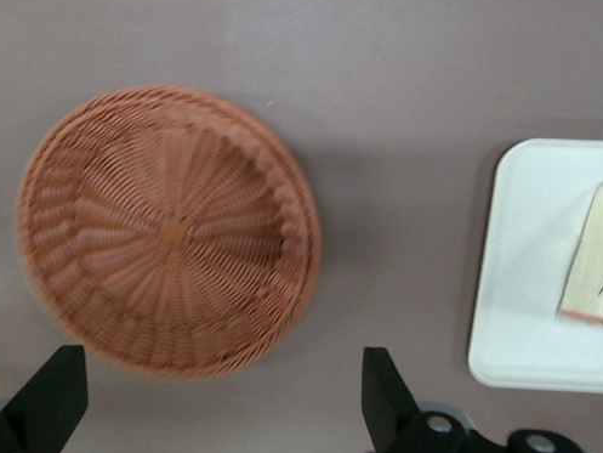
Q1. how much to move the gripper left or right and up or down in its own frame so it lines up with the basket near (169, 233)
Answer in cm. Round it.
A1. Go 8 centimeters to the left and 3 centimeters down.

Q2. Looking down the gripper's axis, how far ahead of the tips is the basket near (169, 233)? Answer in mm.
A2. 329 millimeters or so.

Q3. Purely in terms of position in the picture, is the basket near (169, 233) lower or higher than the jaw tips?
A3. The basket near (169, 233) is higher in the picture.

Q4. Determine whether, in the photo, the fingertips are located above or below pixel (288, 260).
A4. In the photo, the fingertips are below pixel (288, 260).

